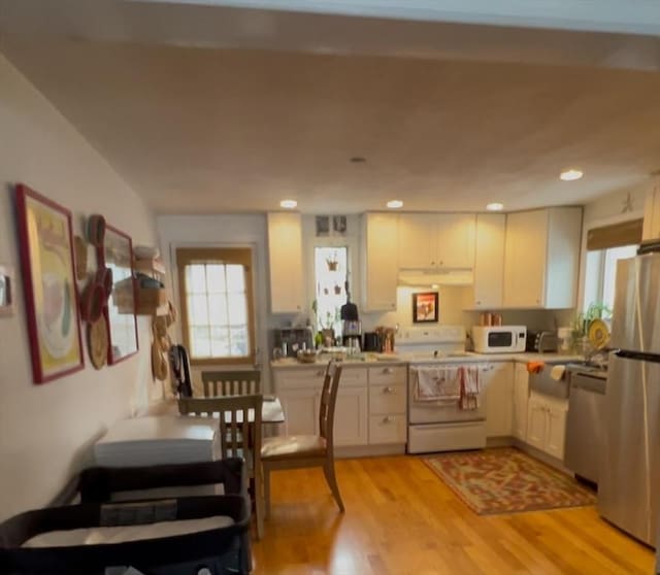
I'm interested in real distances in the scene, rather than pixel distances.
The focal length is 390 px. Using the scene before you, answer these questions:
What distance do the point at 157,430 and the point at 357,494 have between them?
1731mm

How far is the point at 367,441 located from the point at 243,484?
7.33 ft

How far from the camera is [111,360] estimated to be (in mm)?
2016

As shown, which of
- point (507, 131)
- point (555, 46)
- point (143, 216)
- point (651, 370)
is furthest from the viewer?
point (143, 216)

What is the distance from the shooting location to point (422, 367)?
11.7 feet

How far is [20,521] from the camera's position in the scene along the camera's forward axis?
1141 mm

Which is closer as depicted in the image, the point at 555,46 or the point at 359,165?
the point at 555,46

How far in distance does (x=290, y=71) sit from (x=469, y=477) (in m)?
3.17

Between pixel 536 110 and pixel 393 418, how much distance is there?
2.81 meters

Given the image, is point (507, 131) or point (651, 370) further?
point (651, 370)

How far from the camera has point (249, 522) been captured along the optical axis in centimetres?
114

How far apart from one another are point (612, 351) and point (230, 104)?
8.62 feet

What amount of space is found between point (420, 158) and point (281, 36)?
4.73 ft

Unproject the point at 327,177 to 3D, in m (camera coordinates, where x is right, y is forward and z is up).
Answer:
(-0.02, 2.57, 0.72)

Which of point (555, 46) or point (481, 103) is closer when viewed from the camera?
point (555, 46)

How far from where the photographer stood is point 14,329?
1199 mm

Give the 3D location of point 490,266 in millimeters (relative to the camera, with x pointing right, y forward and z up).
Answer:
(1630, 3955, 215)

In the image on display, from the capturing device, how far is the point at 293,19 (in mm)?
821

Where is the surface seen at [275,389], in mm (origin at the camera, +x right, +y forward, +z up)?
(-488, 3506, -915)

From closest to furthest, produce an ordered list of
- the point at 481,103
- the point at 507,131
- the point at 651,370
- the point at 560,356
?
the point at 481,103 → the point at 507,131 → the point at 651,370 → the point at 560,356

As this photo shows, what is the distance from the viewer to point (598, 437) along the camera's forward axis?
278cm

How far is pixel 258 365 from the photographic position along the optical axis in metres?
3.89

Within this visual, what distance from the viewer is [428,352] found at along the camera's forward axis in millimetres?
4016
